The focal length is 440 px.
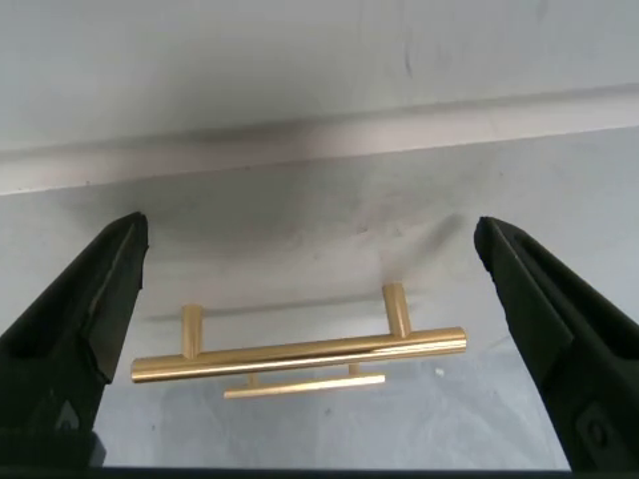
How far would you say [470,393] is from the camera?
650 millimetres

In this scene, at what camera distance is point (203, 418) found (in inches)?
25.28

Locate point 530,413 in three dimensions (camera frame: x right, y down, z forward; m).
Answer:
(0.291, 0.242, 0.638)

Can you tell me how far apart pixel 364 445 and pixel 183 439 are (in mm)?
263

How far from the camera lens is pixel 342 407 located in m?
0.645

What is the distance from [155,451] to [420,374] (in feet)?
1.330

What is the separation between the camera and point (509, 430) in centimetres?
63.0

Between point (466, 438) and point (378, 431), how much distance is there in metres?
0.120

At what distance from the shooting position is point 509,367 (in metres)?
0.655

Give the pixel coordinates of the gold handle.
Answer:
[298, 353]

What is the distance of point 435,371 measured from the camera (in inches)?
26.06

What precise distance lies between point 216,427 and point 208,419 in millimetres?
17

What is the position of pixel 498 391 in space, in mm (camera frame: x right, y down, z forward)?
(253, 217, 650)

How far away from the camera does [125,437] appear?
635 mm

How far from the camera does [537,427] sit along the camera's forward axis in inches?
24.69
